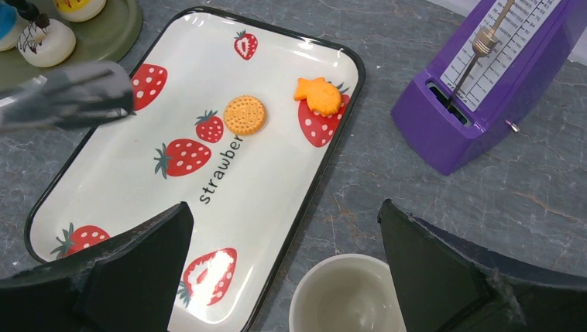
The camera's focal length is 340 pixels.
Q1. How far would I have to move to get from the pink mug @ column 344, row 306 to the spot at column 33, row 275 in a straight line?
Options: 569 millimetres | 270 millimetres | 2538 millimetres | 1202 millimetres
A1. 270 millimetres

Q2. The spot at column 147, row 203 — depth?
Options: 353 millimetres | 687 millimetres | 1338 millimetres
A2. 353 millimetres

Q3. Depth ordering question: the spot at column 436, row 48 in front of the pink mug @ column 344, row 306 relative to the camera?
Options: Yes | No
A3. No

